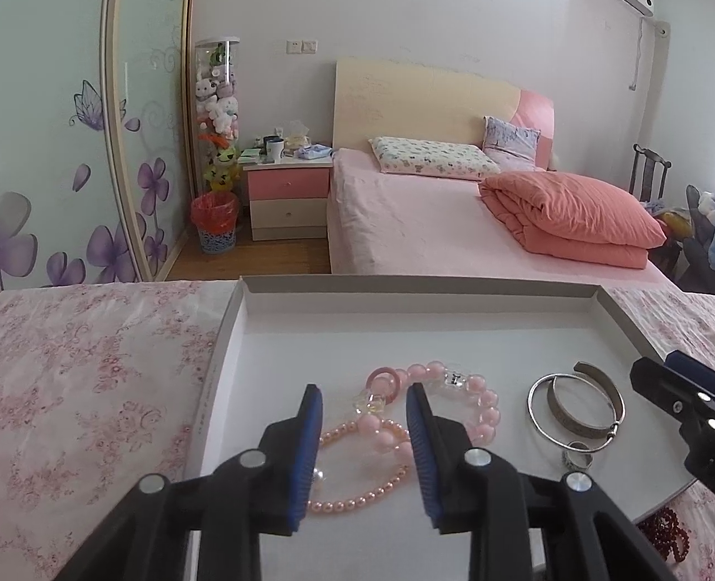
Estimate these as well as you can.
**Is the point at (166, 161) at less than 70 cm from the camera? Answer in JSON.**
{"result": false}

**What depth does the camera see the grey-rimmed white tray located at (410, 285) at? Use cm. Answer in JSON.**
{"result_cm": 25}

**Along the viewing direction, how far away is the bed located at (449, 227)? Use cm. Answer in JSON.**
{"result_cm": 114}

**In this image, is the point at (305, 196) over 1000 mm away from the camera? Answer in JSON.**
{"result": true}

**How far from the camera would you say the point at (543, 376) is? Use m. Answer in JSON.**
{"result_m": 0.21}

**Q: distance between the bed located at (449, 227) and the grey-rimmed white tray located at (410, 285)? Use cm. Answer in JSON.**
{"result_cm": 95}

